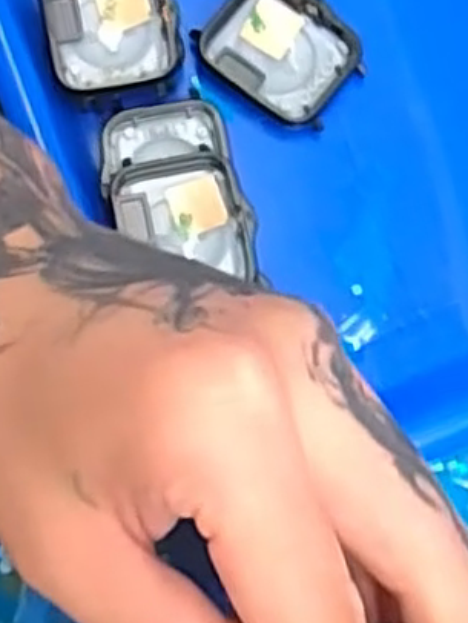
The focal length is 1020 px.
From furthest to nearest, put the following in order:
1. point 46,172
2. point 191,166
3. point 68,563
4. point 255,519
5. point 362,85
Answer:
point 362,85 > point 191,166 > point 46,172 > point 68,563 > point 255,519

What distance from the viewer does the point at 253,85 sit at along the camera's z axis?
1.008 ft

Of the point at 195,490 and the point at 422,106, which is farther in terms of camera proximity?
the point at 422,106

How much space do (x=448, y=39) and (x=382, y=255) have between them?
0.276 ft

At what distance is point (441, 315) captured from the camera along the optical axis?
1.015 feet

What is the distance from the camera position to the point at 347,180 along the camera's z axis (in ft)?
1.03

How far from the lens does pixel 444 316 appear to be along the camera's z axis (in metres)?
0.31

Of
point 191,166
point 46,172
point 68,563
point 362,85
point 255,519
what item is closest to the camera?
point 255,519

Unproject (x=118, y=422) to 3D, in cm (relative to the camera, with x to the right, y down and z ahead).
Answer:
(-1.9, 1.9, 17.3)

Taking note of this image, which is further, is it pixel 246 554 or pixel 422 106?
pixel 422 106

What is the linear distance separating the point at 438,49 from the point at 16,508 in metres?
0.22

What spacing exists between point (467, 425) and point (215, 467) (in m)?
0.13

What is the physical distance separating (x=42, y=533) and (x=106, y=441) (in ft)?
0.09

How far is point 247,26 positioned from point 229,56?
1.2 centimetres

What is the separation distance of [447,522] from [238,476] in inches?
1.69

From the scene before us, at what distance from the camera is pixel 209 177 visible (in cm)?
29.4

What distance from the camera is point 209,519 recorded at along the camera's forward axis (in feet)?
0.57

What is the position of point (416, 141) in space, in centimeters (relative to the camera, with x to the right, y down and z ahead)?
(5.8, -5.4, 32.5)

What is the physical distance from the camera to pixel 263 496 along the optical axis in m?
0.17

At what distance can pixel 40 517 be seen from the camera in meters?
0.19

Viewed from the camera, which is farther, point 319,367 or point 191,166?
point 191,166

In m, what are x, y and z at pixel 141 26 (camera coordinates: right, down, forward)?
(-0.028, -0.086, 0.302)

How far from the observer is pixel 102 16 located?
11.87 inches
